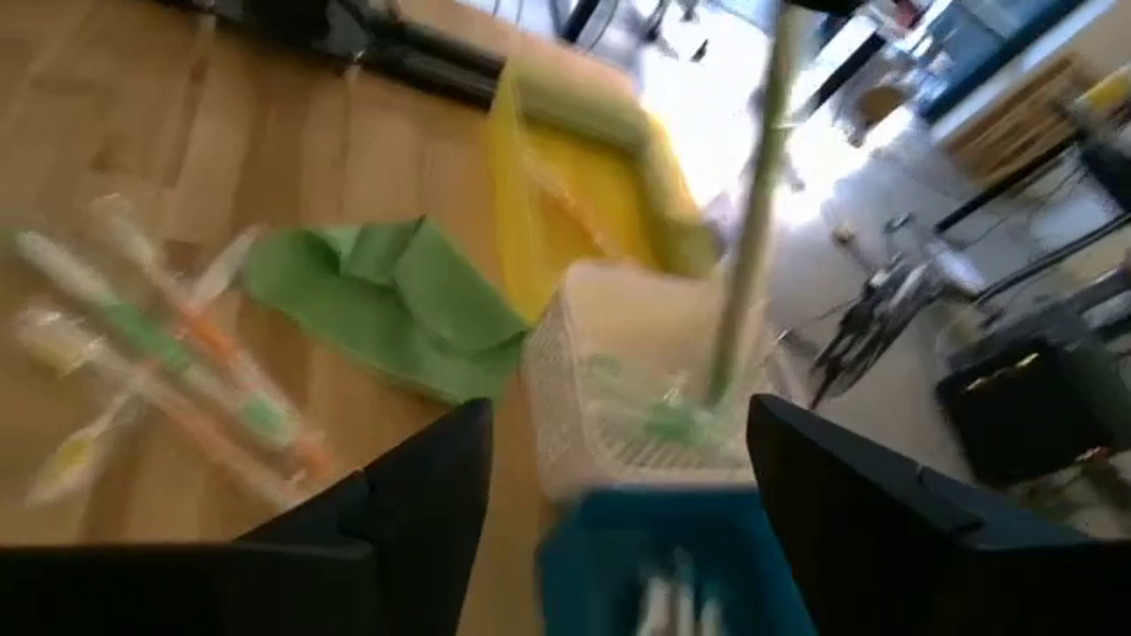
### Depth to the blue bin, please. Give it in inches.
15.2 inches.

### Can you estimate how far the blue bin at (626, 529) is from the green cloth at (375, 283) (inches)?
9.4 inches.

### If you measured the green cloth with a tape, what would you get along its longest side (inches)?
7.0 inches.

